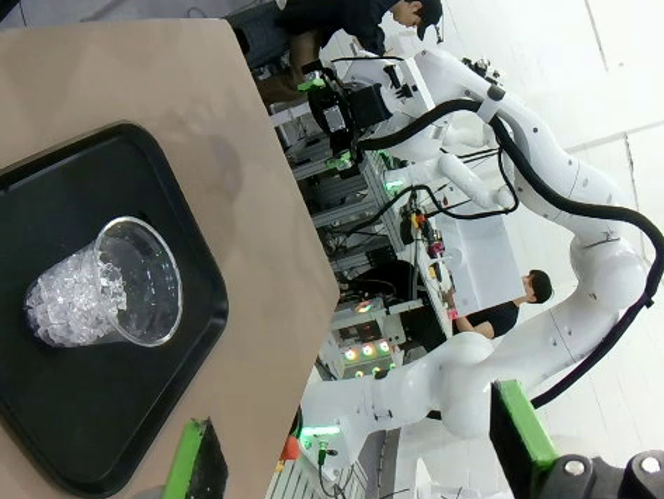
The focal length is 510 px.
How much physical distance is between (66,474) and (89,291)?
16.1cm

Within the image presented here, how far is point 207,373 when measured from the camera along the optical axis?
21.95 inches

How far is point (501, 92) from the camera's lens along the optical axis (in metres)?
0.732

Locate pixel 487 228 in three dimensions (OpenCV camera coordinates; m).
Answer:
(0.838, -0.119, 2.638)

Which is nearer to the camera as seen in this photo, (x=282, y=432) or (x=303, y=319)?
(x=282, y=432)

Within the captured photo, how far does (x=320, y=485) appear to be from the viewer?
94.0 centimetres

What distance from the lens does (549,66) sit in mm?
3563

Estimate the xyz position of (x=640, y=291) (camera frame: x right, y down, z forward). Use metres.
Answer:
(0.493, 0.063, 0.704)

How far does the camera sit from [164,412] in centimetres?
45.4

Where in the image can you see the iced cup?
[113, 291]

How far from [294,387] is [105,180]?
434mm

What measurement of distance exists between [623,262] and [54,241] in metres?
0.758

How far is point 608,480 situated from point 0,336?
38.3cm

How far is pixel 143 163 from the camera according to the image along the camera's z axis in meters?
0.543

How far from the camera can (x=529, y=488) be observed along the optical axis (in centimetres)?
10.3

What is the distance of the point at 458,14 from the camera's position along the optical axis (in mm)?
3527

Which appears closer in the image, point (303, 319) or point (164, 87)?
point (164, 87)

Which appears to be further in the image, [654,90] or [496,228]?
[654,90]
